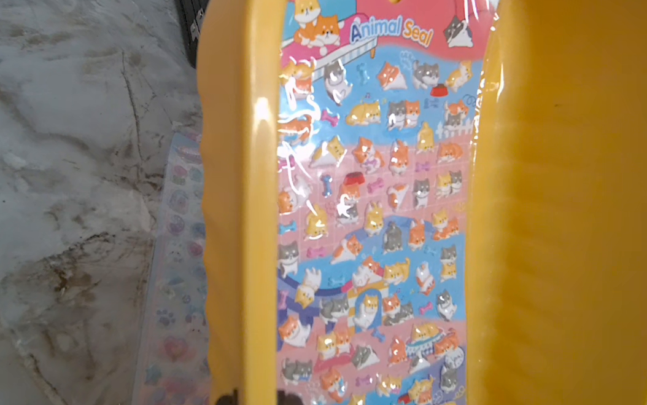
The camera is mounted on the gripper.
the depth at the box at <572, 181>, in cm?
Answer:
16.8
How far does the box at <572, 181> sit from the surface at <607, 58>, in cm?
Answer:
4.1
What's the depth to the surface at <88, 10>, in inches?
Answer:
10.6
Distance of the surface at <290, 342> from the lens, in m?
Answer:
0.133
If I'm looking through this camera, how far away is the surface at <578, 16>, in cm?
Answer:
15.5
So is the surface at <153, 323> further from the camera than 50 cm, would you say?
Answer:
no
